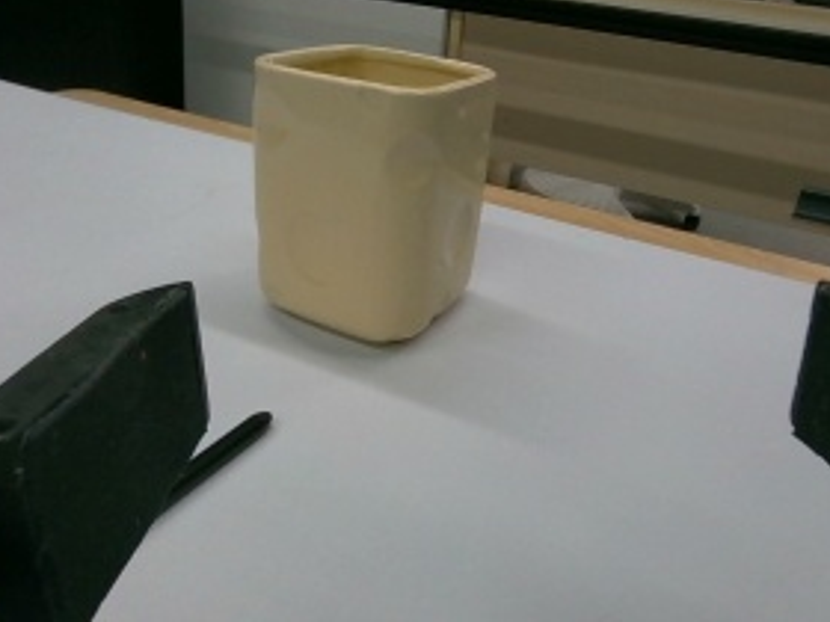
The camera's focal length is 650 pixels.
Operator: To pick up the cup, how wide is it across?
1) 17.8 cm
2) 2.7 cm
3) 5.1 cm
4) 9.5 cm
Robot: 4) 9.5 cm
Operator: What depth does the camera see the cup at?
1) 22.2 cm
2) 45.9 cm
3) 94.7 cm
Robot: 1) 22.2 cm
